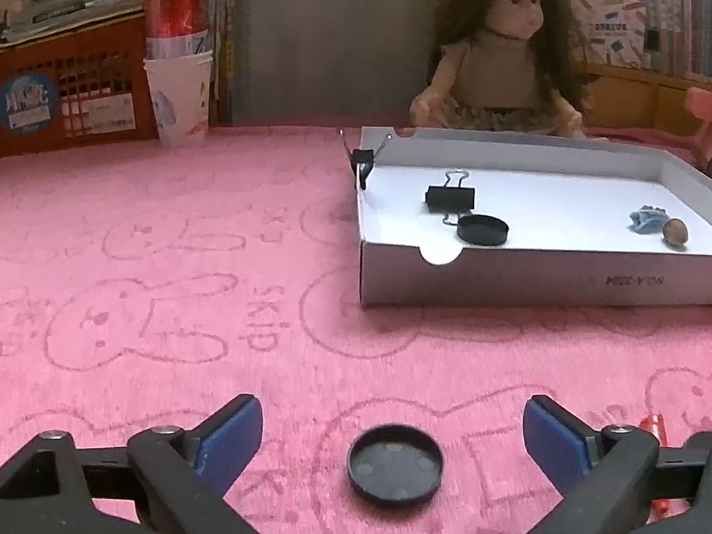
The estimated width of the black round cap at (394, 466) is 0.034 m.
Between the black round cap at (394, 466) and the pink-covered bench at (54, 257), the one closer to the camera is the black round cap.
